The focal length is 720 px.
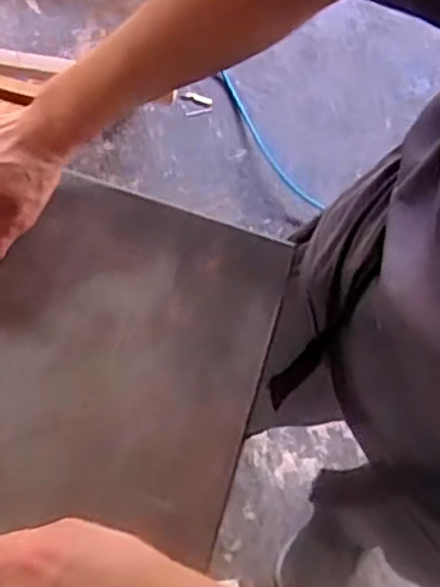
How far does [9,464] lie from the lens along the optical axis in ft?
1.646

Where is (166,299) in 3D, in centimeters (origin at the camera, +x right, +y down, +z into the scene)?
(-4.2, 0.3, 56.1)

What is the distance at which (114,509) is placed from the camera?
498 mm

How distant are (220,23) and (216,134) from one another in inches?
45.24

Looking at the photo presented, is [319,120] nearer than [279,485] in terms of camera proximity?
No

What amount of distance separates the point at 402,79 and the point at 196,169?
568 millimetres

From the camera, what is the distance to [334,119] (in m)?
1.742

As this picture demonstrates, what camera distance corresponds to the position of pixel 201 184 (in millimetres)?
1670

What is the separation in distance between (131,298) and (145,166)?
1.078 metres

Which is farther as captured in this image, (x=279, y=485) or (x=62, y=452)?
(x=279, y=485)

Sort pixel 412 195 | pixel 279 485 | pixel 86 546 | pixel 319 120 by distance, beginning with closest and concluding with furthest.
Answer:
1. pixel 86 546
2. pixel 412 195
3. pixel 279 485
4. pixel 319 120

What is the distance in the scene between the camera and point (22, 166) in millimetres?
505

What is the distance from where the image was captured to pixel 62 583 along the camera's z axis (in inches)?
15.20

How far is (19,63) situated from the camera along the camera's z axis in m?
1.527

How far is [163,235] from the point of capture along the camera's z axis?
22.60 inches

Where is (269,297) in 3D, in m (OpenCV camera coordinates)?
(0.036, 0.000, 0.571)

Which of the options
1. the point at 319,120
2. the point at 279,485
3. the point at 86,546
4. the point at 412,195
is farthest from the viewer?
the point at 319,120

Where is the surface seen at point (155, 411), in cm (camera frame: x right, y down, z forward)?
(-4.8, 8.0, 53.3)

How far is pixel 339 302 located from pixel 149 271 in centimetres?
14.5

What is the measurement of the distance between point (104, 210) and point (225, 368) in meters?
0.154

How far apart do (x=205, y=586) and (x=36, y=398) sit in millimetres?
179

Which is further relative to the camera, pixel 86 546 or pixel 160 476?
pixel 160 476

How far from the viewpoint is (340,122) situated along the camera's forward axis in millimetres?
1752
